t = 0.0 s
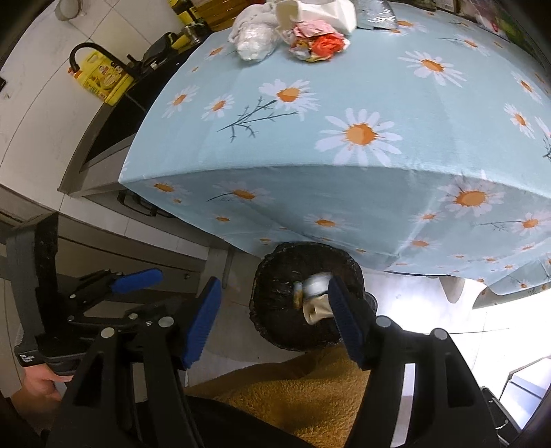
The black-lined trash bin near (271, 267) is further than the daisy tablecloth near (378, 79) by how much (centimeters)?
35.9 cm
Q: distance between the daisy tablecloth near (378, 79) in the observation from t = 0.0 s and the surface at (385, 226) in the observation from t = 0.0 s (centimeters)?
14.5 cm
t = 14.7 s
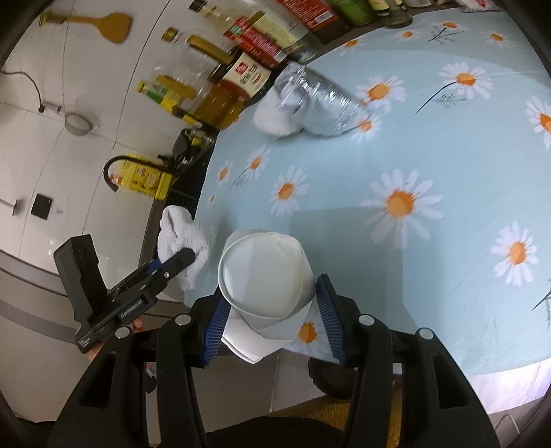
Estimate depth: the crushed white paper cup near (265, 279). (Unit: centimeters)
10.0 cm
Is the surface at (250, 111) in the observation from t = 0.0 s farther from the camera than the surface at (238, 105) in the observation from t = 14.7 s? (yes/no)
no
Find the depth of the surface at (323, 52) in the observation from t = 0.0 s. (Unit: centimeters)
13.7 cm
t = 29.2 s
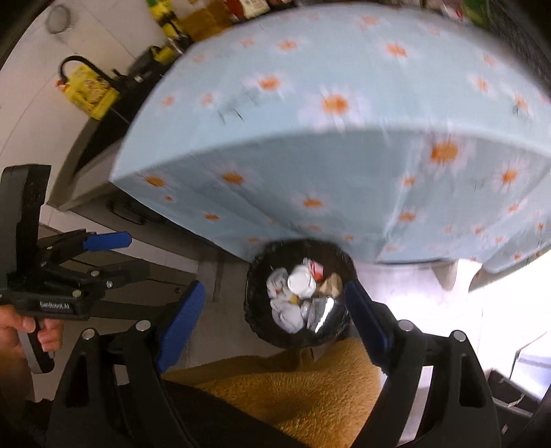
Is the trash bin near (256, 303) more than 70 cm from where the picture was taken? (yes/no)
no
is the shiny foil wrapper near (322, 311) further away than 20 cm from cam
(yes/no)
yes
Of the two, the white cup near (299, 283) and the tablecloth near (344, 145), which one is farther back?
the white cup
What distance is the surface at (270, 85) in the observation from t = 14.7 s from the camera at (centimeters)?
36.1 cm
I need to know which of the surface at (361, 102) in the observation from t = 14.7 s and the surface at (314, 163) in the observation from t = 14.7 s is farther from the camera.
the surface at (314, 163) in the observation from t = 14.7 s
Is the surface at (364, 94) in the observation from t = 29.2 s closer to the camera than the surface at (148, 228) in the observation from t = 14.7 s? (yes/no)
yes
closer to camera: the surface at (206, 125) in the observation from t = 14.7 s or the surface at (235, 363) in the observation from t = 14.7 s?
the surface at (206, 125) in the observation from t = 14.7 s
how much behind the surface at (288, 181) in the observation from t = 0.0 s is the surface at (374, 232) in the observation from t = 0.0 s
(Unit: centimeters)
7.0 cm
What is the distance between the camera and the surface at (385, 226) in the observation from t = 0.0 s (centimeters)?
20.0 cm
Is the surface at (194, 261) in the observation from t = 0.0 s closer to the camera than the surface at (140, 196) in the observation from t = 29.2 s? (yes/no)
no
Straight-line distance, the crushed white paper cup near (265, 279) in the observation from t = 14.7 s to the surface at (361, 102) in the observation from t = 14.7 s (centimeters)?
19.1 cm
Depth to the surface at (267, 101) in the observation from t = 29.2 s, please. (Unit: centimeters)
16.2 cm
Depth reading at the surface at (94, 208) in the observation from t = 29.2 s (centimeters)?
50.5 cm
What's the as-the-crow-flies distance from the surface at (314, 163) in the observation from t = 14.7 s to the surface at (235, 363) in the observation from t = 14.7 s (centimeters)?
116.9 cm
